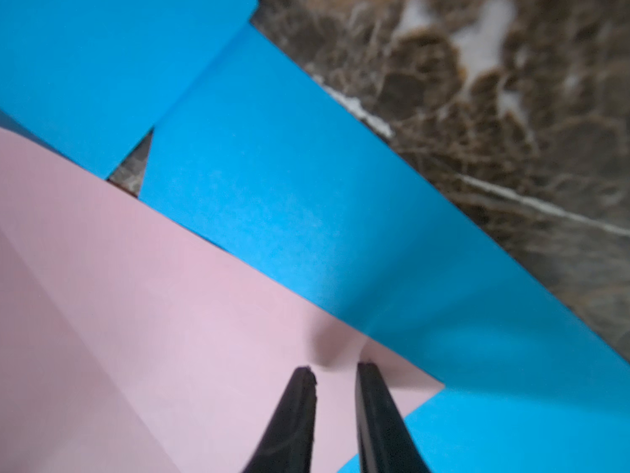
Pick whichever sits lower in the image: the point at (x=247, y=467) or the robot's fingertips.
the point at (x=247, y=467)
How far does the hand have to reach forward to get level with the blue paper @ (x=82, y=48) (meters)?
0.014 m
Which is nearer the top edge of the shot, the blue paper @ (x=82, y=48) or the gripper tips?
the blue paper @ (x=82, y=48)
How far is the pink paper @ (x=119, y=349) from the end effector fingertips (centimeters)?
9.8 cm
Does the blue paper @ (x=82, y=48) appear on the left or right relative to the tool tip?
left
